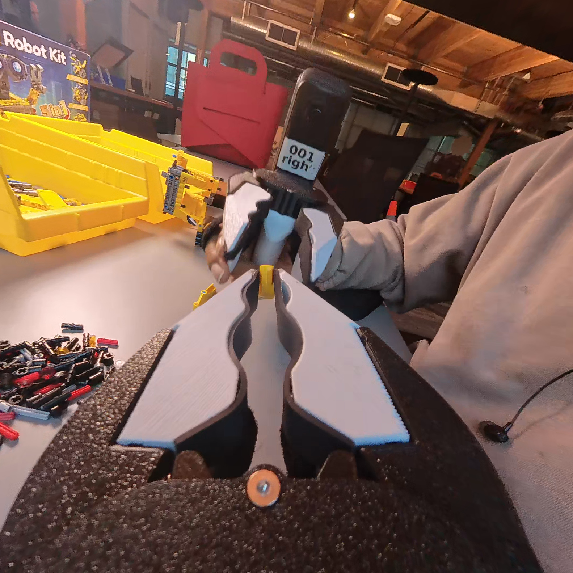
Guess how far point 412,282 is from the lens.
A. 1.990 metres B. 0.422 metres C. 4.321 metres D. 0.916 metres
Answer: B
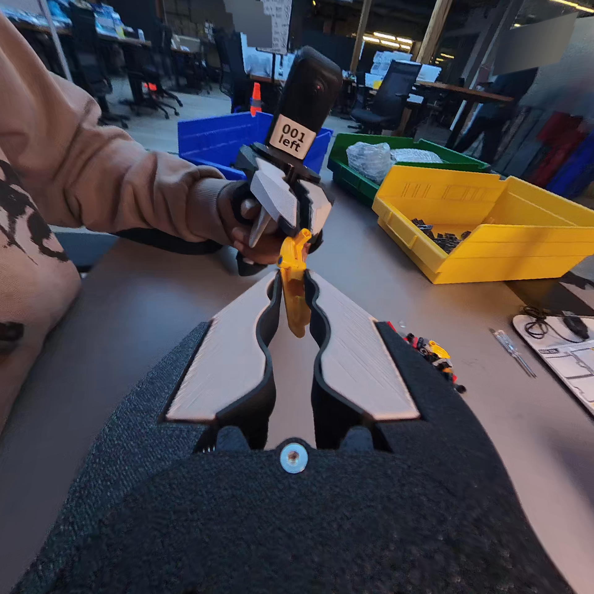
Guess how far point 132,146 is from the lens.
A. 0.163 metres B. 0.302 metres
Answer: B
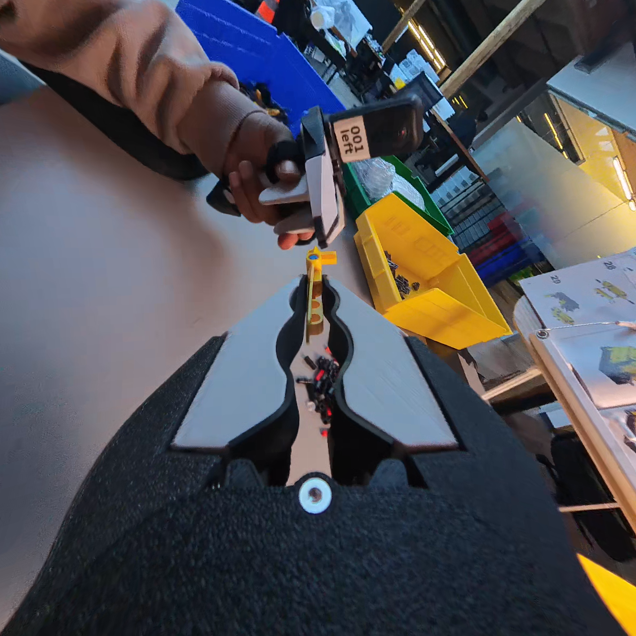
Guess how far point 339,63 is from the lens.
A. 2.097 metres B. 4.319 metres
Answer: A
